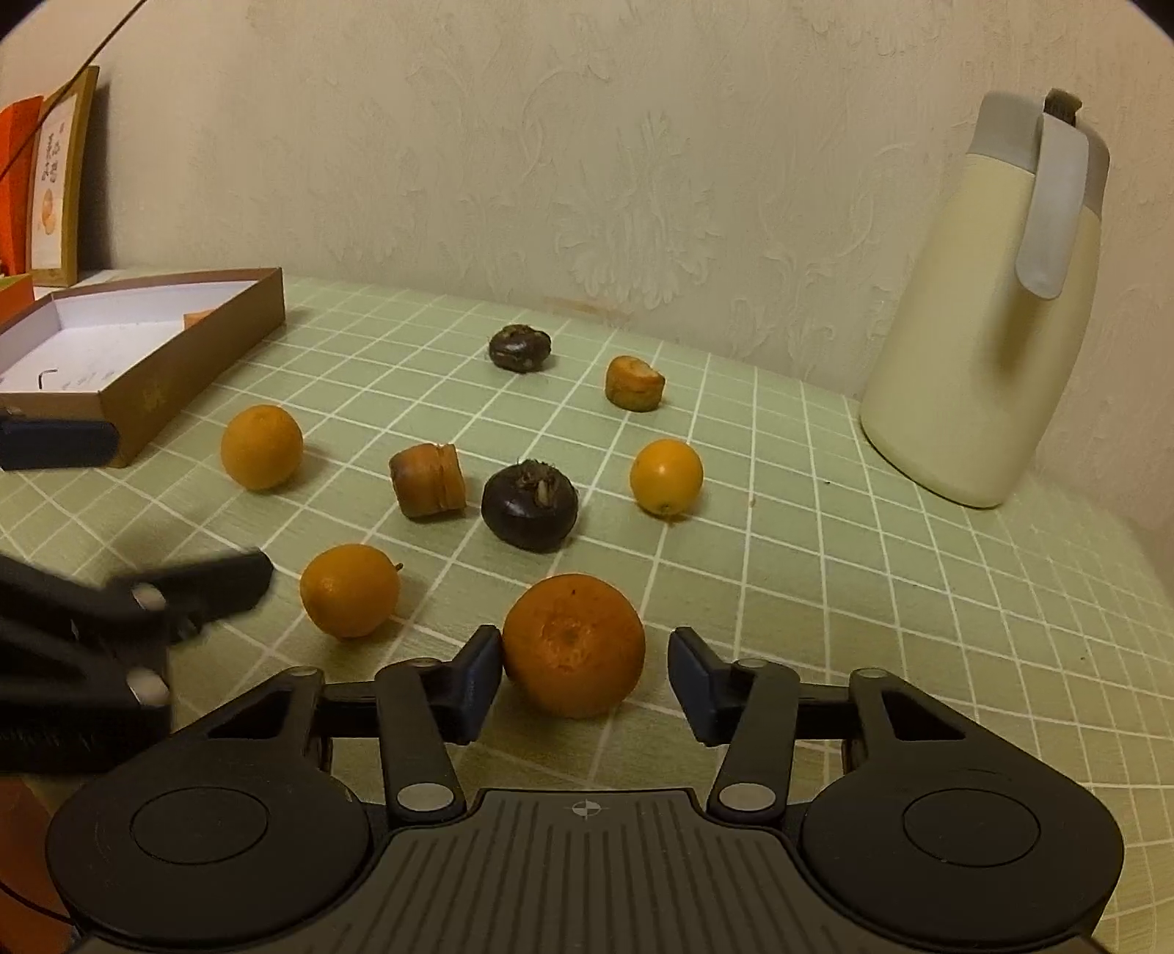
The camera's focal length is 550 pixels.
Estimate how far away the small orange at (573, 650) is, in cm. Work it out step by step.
True size ≈ 4.2 cm
Edge pixels: (573, 574), (573, 717)
Apparent size = 717 - 574 = 143 px
Depth = focal length × true size / apparent size = 550 × 4.2 / 143 = 16.2 cm
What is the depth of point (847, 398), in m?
0.40
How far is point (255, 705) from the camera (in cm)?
7.3
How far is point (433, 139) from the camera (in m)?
0.39
